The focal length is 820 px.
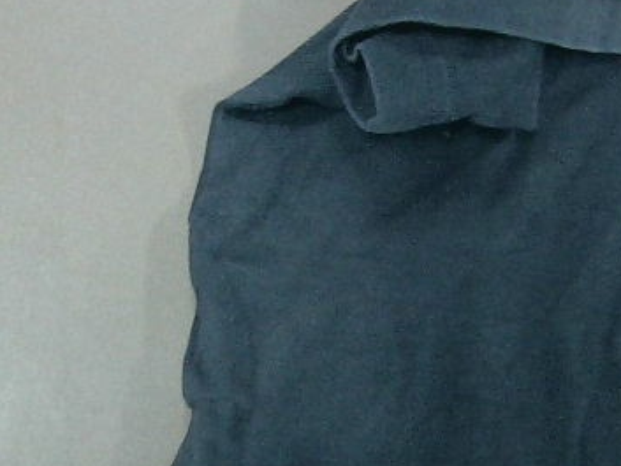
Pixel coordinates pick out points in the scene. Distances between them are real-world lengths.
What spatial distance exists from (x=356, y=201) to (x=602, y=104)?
0.08m

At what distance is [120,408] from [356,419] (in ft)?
0.18

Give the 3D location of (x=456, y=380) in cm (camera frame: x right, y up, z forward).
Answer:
(3.8, -3.8, 20.9)

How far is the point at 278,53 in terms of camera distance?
0.22 meters

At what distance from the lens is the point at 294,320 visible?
205 mm

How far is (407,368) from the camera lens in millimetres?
207

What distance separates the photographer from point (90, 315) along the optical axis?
0.658ft

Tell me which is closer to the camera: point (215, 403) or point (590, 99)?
point (215, 403)

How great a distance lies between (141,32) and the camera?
21.6 cm

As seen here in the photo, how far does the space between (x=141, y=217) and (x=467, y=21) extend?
92 millimetres

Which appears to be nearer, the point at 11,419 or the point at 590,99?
the point at 11,419

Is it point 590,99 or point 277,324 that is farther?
point 590,99

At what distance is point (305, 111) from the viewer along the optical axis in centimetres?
21.3

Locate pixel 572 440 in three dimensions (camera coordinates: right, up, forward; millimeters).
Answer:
(70, -55, 211)

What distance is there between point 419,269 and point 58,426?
0.10 meters

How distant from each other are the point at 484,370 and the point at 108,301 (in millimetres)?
96

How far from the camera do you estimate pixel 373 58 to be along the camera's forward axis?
195 mm

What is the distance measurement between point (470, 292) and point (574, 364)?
0.04 m

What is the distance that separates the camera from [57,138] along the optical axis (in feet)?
0.68

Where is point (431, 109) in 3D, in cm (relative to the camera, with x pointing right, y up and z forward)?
(3.0, 3.0, 19.9)

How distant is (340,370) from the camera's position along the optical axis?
204 mm
